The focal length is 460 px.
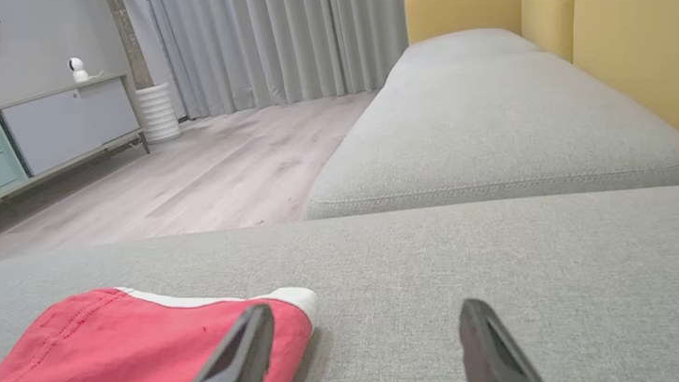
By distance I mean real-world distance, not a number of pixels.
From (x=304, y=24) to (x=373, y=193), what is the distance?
3422mm

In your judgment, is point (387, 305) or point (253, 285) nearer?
point (387, 305)

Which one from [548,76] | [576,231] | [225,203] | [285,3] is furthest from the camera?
[285,3]

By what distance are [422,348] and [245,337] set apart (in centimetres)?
17.9

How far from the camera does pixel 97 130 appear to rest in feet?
9.081

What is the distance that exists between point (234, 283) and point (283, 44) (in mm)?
3760

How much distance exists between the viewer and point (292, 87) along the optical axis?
157.53 inches

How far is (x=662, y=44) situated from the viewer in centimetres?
78.3

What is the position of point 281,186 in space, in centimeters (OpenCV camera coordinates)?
(-23.4, -1.2, 193.3)

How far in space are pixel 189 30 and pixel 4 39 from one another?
1542 mm

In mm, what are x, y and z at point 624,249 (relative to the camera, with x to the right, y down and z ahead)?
(197, 39, 308)

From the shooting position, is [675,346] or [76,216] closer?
[675,346]

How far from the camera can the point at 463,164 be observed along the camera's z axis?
2.103 ft

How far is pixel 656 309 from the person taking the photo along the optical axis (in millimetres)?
243

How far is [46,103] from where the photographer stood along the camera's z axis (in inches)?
96.23

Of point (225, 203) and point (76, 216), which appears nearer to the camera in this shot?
point (225, 203)

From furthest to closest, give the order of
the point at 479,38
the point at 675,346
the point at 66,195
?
the point at 66,195
the point at 479,38
the point at 675,346

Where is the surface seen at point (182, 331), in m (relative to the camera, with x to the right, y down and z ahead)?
(-0.084, 0.074, 0.240)

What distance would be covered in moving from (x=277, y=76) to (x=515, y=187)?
3593 millimetres

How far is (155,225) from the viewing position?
1788 mm

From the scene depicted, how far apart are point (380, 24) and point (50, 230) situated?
2.668m

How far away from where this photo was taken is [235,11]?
12.798 feet

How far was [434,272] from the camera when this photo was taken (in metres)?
0.320
